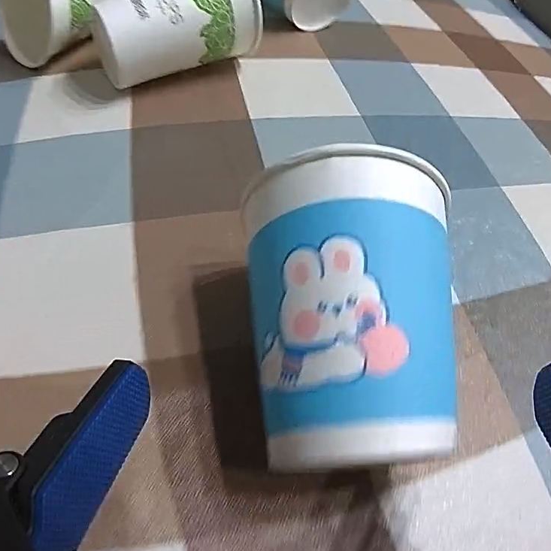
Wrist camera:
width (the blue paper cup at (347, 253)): 5.4 cm
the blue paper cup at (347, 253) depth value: 11.5 cm
